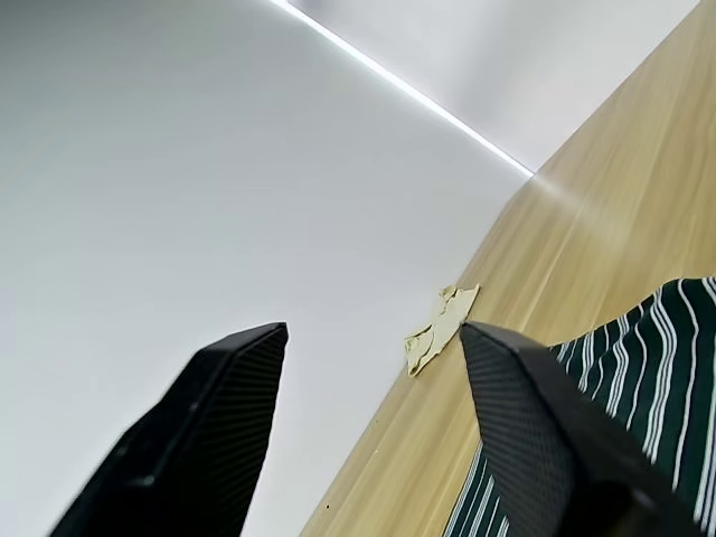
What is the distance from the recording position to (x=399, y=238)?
2.550 feet

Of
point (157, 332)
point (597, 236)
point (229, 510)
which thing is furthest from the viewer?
point (157, 332)

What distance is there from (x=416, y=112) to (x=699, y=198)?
29.68 inches

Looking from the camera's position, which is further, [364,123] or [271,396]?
[364,123]

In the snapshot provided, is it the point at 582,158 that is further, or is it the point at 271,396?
the point at 582,158

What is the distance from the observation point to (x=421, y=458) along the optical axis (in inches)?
16.36

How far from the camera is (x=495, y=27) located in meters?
0.704

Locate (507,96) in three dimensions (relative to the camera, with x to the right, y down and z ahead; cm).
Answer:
(34.1, -45.9, 81.1)

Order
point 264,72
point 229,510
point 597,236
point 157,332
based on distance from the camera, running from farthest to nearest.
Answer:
1. point 264,72
2. point 157,332
3. point 597,236
4. point 229,510

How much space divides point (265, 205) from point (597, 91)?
72.7 cm

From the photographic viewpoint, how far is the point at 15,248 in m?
0.563

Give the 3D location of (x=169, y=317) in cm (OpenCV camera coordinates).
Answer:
(-34.4, 5.0, 59.8)

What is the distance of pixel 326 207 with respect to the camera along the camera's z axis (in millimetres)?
750

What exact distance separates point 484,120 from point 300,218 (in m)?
0.555

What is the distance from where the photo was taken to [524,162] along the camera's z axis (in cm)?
91.6

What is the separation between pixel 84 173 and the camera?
0.650 metres

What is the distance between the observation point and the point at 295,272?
0.690 m

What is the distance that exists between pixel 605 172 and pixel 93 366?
81.9 cm

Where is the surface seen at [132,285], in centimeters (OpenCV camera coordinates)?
(-40.8, -0.6, 59.7)

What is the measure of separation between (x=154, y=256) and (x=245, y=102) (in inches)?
16.52

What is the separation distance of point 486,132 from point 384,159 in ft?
0.985

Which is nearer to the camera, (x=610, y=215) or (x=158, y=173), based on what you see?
(x=610, y=215)

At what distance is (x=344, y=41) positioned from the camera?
0.913m
